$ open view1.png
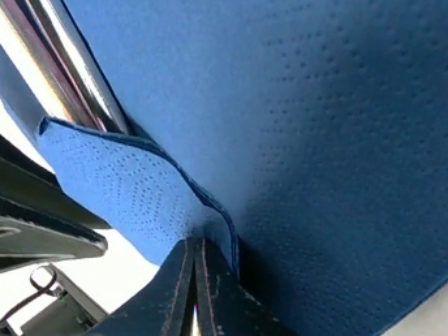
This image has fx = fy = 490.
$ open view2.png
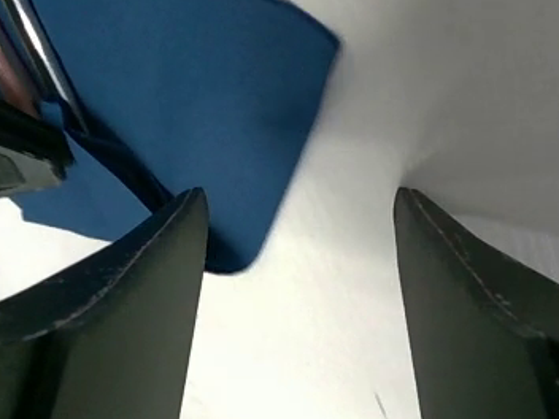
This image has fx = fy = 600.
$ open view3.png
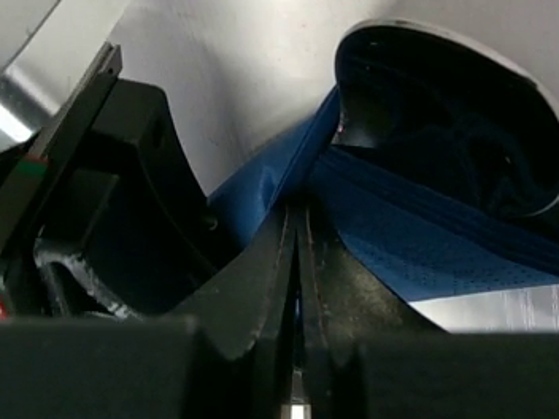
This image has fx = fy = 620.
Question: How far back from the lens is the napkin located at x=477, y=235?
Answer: about 12.5 cm

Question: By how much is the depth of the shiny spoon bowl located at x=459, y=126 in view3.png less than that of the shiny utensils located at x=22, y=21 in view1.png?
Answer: 4.4 cm

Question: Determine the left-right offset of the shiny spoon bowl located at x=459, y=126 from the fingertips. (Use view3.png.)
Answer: 3.2 cm to the right

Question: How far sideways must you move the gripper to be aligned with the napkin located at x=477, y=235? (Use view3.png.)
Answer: 3.7 cm to the right

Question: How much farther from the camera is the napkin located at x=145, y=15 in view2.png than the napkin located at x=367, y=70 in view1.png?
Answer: 9.9 cm

